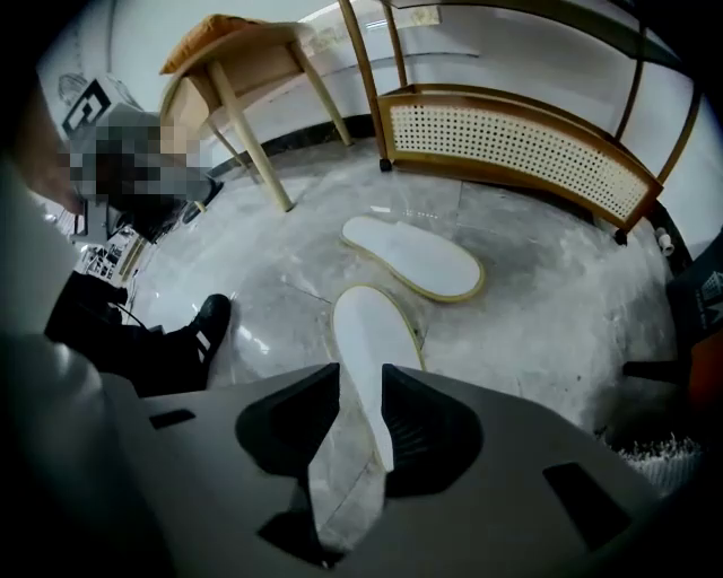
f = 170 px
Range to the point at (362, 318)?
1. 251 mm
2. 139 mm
1.
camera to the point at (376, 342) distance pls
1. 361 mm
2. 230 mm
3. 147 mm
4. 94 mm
2.
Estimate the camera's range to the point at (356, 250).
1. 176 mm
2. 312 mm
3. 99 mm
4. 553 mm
2.
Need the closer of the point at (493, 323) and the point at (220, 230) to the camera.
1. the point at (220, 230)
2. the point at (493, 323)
2.
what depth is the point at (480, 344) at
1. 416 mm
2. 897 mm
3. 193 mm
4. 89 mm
3.
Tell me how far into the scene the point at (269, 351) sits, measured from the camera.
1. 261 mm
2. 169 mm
1.
